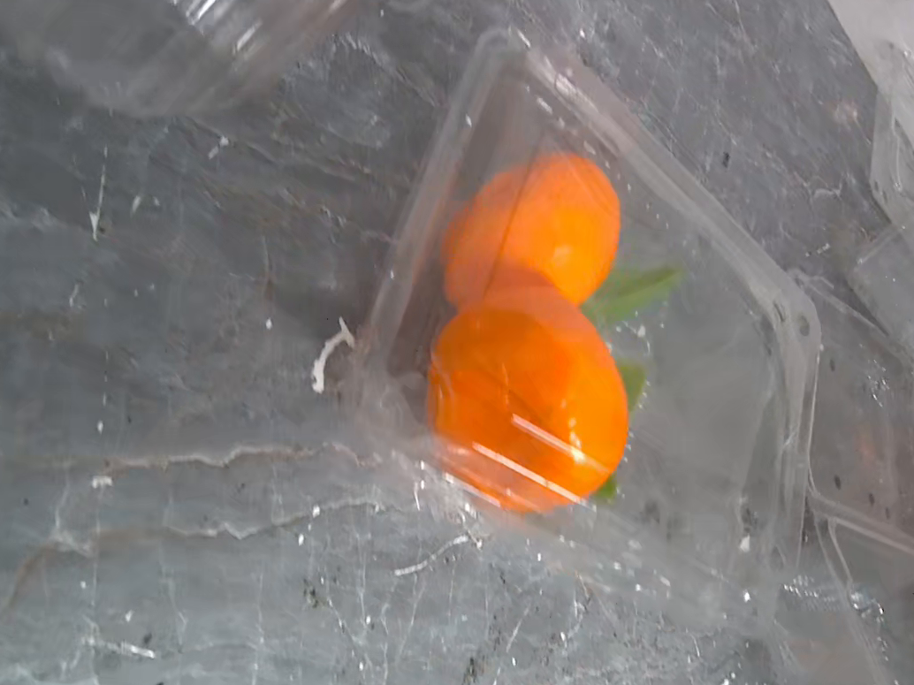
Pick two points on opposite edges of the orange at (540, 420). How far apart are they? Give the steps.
True span ≈ 6.5 cm
Endpoints: (450, 321), (600, 485)
Span in pixels = √((600 − 450)² + (485 − 321)²) = 222 px
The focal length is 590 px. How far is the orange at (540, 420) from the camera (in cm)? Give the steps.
Distance = focal length × true span ÷ span in pixels = 590 × 6.5 ÷ 222 = 17.3 cm
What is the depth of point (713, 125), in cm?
32.8
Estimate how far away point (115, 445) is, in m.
0.169
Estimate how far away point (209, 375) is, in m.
0.183
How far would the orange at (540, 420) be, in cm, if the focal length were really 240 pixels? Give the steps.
Distance = focal length × true span ÷ span in pixels = 240 × 6.5 ÷ 222 = 7.0 cm
